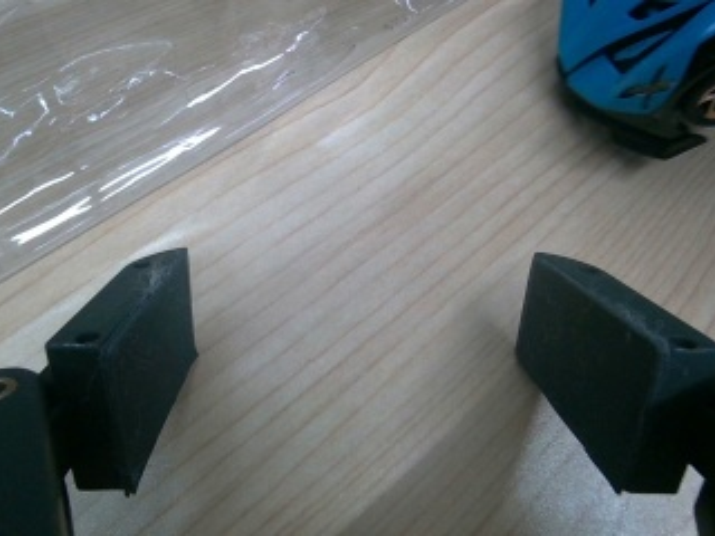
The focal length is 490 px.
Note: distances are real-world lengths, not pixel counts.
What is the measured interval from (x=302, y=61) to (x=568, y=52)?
0.076 metres

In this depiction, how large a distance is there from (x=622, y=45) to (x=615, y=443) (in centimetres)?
10.0

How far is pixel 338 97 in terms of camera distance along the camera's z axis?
141mm

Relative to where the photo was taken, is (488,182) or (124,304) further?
(488,182)

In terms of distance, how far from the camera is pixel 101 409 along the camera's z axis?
5.8 centimetres

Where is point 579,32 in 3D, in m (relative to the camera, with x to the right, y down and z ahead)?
(0.060, -0.064, 0.137)

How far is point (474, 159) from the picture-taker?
0.134 meters

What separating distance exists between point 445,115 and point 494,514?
102mm

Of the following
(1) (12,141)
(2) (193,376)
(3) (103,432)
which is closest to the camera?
(3) (103,432)

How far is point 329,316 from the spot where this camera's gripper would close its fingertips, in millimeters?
7

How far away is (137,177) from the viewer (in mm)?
123

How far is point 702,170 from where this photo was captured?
0.455ft

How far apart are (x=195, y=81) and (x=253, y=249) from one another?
0.198ft

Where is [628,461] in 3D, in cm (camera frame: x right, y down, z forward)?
(3.8, 2.7, 7.2)

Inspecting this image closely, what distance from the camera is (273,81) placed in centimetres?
14.2

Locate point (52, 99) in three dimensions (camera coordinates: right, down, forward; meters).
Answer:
(-0.088, -0.049, 0.133)

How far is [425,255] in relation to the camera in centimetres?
11.9

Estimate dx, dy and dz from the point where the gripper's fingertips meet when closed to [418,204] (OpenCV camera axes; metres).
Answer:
(0.016, -0.024, 0.012)

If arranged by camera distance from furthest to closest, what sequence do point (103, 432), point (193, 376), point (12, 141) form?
point (12, 141) → point (193, 376) → point (103, 432)

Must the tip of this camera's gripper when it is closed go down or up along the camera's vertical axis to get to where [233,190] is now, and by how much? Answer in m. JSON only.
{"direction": "up", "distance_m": 0.028}

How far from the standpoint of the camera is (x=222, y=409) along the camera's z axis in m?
0.099

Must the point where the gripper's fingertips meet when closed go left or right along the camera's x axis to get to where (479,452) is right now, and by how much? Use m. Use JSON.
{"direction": "right", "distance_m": 0.025}

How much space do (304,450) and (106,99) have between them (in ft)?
0.368

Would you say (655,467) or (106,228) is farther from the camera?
(106,228)

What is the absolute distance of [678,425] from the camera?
69 mm

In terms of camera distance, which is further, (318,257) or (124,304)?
(318,257)
